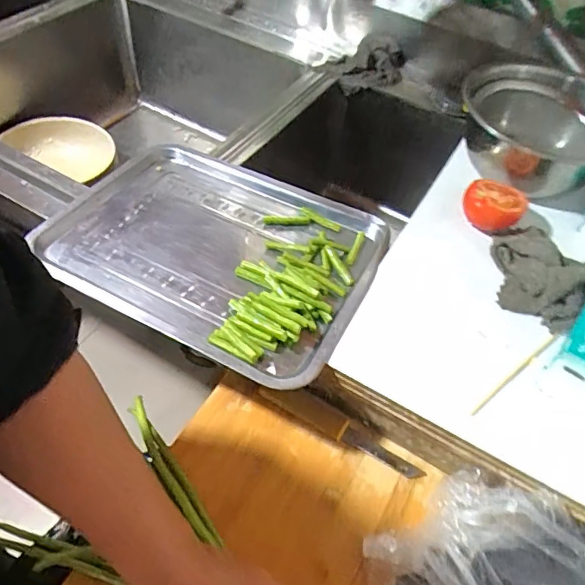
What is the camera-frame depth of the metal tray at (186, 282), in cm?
55.7
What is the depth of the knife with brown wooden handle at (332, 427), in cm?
50.9
